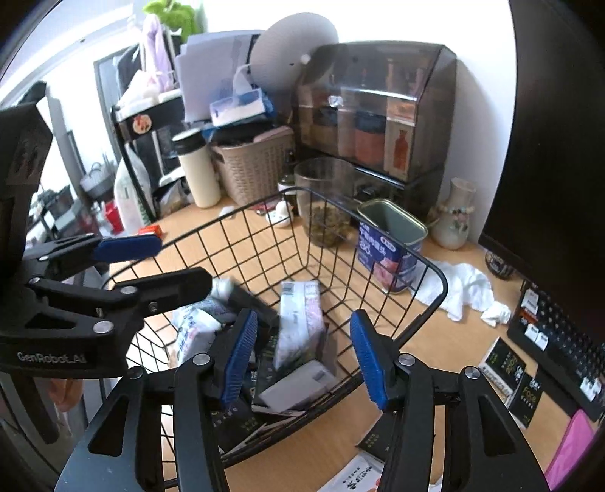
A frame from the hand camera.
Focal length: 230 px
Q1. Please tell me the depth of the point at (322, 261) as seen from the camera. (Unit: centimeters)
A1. 34.7 cm

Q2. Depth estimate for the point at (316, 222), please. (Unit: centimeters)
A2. 34.2 cm

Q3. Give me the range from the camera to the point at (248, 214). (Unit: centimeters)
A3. 46.0 cm

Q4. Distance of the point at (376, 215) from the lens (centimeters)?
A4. 30.7 cm

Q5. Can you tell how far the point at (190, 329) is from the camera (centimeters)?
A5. 19.0 cm

